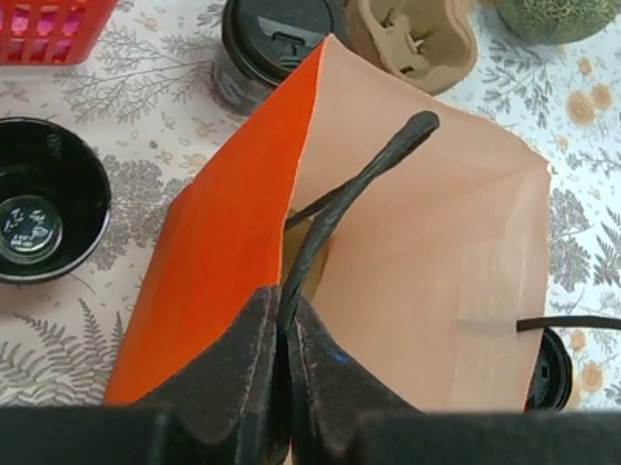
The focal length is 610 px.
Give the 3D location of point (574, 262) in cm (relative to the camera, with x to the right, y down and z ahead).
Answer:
(26.7, 3.0, 62.0)

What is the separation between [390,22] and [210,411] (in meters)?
0.52

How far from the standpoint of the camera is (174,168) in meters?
0.46

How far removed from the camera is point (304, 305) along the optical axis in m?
0.13

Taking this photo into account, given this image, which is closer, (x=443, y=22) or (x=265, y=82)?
(x=265, y=82)

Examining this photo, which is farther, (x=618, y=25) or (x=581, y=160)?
(x=618, y=25)

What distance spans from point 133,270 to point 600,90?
55.0 centimetres

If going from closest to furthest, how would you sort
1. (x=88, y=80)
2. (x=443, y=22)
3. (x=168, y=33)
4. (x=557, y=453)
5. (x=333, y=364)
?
1. (x=557, y=453)
2. (x=333, y=364)
3. (x=88, y=80)
4. (x=168, y=33)
5. (x=443, y=22)

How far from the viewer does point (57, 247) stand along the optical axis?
1.308 ft

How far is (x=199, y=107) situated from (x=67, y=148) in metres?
0.16

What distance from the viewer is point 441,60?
54.1cm

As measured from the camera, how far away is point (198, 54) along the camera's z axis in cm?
48.8

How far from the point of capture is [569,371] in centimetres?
55.7

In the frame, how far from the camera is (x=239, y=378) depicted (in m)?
0.09

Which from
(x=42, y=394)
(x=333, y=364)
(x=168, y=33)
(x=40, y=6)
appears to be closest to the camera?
(x=333, y=364)

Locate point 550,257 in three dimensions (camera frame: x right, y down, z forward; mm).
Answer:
(238, 25, 607)

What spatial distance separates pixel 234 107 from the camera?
0.47m

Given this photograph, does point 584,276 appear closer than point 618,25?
Yes

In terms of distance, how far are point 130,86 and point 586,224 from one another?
47.3 cm

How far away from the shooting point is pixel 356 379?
9.0 cm

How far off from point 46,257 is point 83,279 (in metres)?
0.03

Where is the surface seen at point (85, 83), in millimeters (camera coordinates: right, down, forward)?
(-168, -111, 445)

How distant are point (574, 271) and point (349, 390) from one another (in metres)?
0.59
